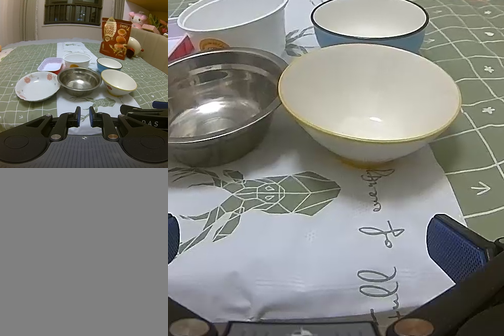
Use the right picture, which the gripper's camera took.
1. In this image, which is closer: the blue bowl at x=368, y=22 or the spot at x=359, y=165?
spot at x=359, y=165
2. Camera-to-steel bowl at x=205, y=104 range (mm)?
398
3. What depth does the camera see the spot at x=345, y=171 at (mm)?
328
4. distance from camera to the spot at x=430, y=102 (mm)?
332
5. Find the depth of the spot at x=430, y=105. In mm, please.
330
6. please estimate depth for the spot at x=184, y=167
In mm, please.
336
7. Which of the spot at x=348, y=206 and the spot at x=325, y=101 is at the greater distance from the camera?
spot at x=325, y=101
